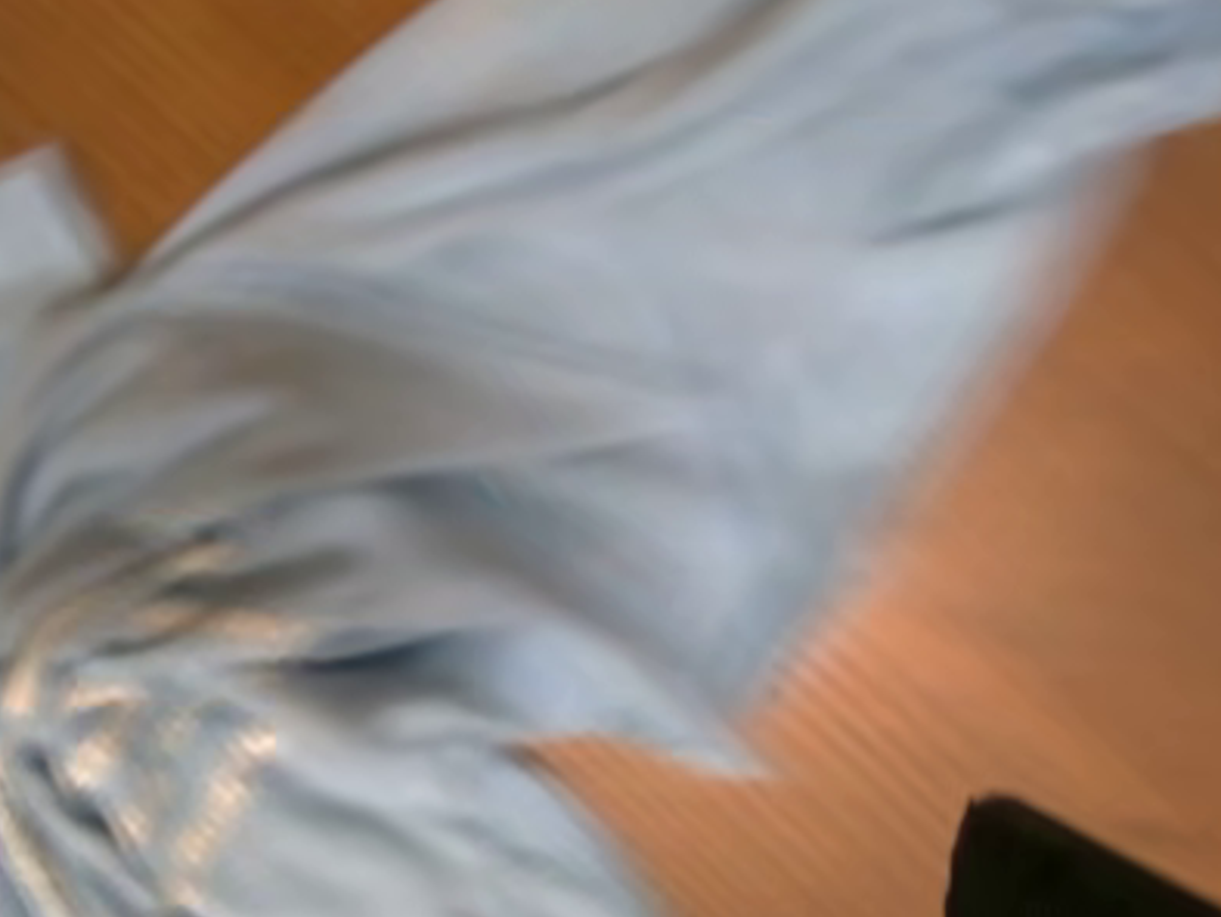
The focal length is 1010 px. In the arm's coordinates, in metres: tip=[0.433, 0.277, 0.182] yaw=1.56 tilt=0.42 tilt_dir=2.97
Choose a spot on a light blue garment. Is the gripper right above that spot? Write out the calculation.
Light blue garment: at (435, 472)
Going straight down, the gripper lands at: (425, 573)
Offset right in the image ≈ 0.003 m
Offset up in the image ≈ 0.026 m
Image right, in the arm's axes = (cos(yaw), sin(yaw)) = (cos(1.56), sin(1.56)) = (0.011, 1.000)
Image up, in the arm's axes = (-sin(yaw), cos(yaw)) = (-1.000, 0.011)
Move = offset right * image right + offset up * image up = 0.003 * (0.011, 1.000) + 0.026 * (-1.000, 0.011) = (-0.026, 0.003) m
New position = tip + move = (0.433, 0.277) + (-0.026, 0.003) = (0.407, 0.280) m
Length of the move = sqrt((-0.026)^2 + 0.003^2) = 0.026 m
Lined up (within 0.02 m)? 0.026 >= 0.02, so no
